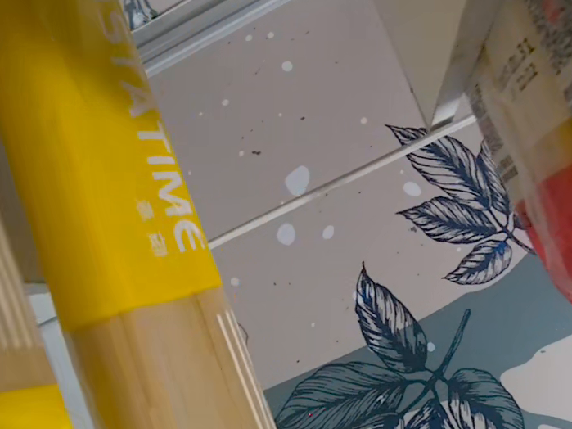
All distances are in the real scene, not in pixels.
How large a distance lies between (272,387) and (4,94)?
0.51m

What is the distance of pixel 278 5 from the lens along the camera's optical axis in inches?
28.02

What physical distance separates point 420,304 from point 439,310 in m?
0.02

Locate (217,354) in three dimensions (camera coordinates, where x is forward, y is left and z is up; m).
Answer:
(0.218, 0.027, -0.053)

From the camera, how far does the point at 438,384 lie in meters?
0.60

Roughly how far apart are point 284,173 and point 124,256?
48.4cm

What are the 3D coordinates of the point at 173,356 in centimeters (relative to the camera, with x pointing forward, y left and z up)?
(20.0, 4.1, -4.9)

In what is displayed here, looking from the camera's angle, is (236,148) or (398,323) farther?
(236,148)

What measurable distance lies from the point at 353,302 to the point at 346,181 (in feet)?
0.44

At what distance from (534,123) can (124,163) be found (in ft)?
0.48

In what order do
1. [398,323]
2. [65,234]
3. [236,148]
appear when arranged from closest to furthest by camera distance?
[65,234]
[398,323]
[236,148]

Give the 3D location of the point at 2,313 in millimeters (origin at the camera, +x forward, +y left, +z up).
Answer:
(145, 73, -25)

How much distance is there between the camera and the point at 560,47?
0.409 ft

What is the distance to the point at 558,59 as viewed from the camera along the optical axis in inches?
5.00

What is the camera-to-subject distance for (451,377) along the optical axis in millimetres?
601

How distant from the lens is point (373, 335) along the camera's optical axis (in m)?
0.63

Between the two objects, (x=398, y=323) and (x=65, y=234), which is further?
(x=398, y=323)

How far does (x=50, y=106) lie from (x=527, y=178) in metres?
0.17

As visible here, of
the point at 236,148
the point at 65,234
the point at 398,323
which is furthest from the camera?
the point at 236,148

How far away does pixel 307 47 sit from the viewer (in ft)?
2.28

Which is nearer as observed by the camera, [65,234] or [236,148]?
[65,234]

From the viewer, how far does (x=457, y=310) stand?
0.61 metres

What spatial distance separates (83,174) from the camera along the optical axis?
20.5 cm
